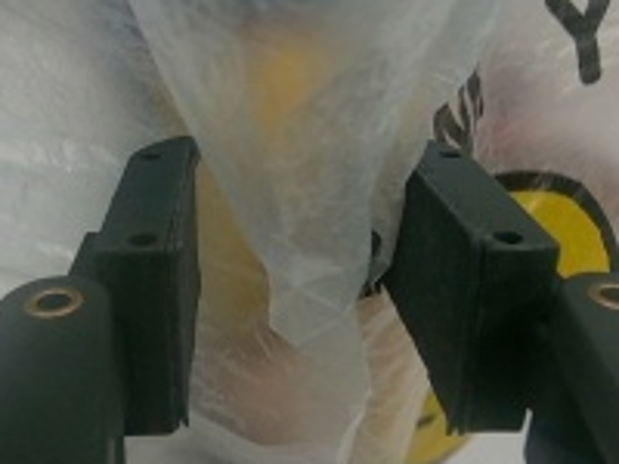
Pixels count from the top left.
1. What's the camera's distance to the surface at (478, 338)?
It's about 8.5cm away.
2. Tell me which of the surface at (88, 400) and the surface at (524, 245) sits nearer to the lens.
The surface at (88, 400), it seems.
3. Could you check which is nearer to the camera, the surface at (475, 459) or the surface at (437, 252)?
The surface at (437, 252), it seems.
